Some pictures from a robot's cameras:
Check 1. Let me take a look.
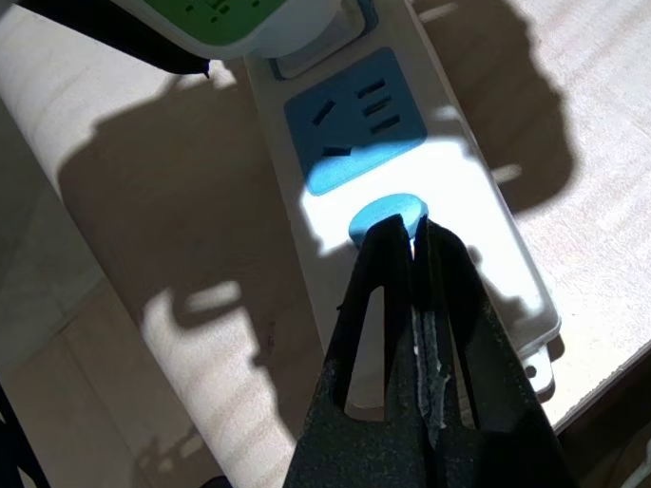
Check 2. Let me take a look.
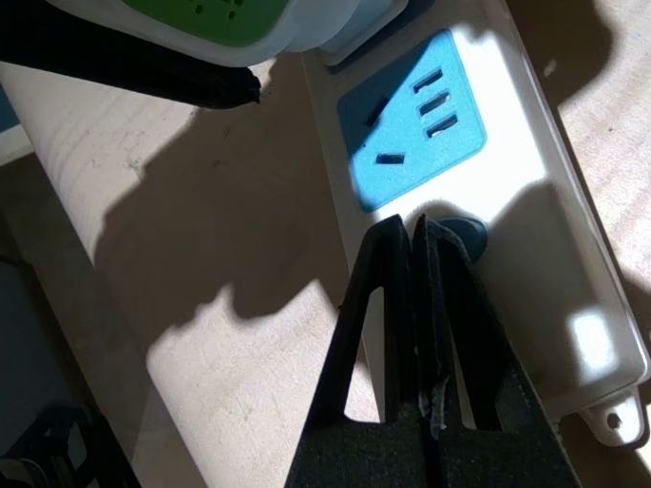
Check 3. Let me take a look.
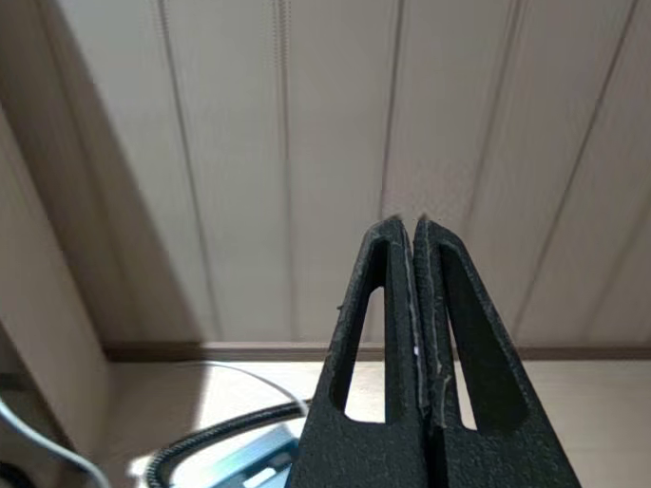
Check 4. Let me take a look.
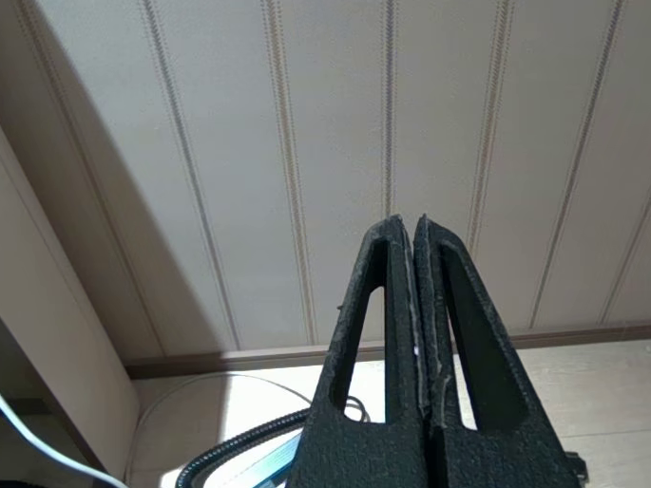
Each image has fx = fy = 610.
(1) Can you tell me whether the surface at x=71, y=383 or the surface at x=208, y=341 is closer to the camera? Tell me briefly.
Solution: Pretty sure it's the surface at x=71, y=383.
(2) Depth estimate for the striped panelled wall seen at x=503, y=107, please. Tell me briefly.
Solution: Roughly 63.8cm from the viewpoint.
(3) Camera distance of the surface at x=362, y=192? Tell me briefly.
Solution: I'd estimate 73.7cm.
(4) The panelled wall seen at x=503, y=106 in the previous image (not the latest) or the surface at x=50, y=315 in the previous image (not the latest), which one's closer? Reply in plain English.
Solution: The panelled wall seen at x=503, y=106 in the previous image (not the latest), I think.
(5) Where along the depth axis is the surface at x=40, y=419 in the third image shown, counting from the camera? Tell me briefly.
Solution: The depth is 73.0cm.
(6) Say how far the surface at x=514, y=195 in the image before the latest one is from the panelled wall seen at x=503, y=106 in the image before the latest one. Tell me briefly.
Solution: I'd say 12.4cm.
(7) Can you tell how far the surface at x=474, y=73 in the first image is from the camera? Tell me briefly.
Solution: That's 19.2cm.
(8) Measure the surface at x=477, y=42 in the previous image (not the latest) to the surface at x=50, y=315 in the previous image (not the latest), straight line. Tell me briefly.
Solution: About 57.2cm apart.
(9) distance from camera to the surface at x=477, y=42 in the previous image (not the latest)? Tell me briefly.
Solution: It's about 58.6cm away.
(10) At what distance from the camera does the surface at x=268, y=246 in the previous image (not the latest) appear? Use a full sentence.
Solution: The surface at x=268, y=246 in the previous image (not the latest) sits about 82.4cm away.
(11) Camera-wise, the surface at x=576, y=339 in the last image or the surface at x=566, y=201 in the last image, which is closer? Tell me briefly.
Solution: Should be the surface at x=566, y=201 in the last image.
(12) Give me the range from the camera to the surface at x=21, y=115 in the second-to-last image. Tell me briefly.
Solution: It's about 70.2cm away.
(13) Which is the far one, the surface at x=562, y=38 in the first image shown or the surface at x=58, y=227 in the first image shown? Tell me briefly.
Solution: It's the surface at x=58, y=227 in the first image shown.
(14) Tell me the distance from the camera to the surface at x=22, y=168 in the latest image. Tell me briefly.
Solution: About 73.2cm from the camera.
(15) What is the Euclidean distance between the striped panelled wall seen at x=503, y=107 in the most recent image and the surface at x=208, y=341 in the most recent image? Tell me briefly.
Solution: approx 60.0cm
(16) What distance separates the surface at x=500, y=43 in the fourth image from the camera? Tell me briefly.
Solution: Approximately 58.7cm.
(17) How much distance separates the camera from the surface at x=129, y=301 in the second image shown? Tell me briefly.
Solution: Its depth is about 23.4cm.
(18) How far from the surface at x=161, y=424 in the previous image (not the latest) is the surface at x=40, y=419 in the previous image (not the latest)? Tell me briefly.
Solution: About 19.2cm.
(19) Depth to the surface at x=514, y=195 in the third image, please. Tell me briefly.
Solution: Its depth is about 71.2cm.
